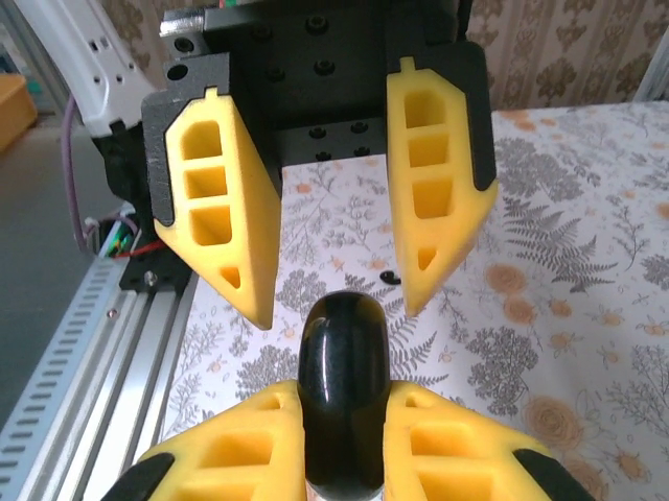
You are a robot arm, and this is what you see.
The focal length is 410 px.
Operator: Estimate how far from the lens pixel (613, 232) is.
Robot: Close to 45.4 centimeters.
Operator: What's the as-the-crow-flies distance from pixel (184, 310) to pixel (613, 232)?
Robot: Best guess: 47.4 centimeters.
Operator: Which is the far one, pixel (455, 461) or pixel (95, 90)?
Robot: The more distant is pixel (95, 90).
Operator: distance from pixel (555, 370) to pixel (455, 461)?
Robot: I'd say 33.5 centimeters.
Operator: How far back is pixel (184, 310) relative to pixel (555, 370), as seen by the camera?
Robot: 6.9 centimeters farther.
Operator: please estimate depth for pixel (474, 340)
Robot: It's about 36.7 centimeters away.
